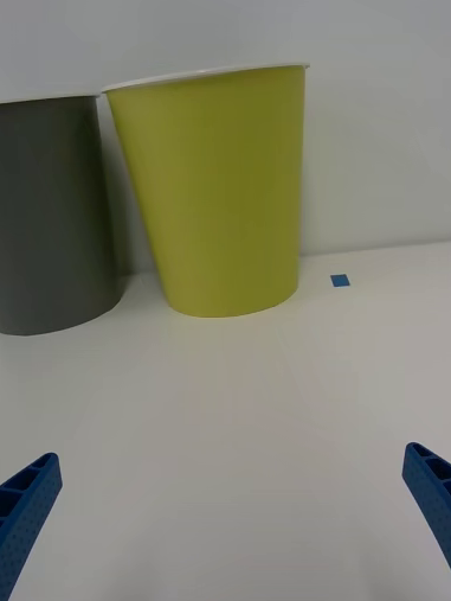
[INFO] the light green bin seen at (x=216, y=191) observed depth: 43.1 centimetres
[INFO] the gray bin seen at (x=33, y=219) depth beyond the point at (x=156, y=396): 9.1 centimetres
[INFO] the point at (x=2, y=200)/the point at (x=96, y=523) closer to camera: The point at (x=96, y=523)
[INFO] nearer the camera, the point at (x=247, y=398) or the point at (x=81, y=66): The point at (x=247, y=398)
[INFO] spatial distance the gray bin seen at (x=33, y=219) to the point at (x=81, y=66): 22.0 centimetres
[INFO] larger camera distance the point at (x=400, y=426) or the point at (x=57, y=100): The point at (x=57, y=100)
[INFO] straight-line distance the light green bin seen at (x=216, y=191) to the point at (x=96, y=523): 29.3 centimetres
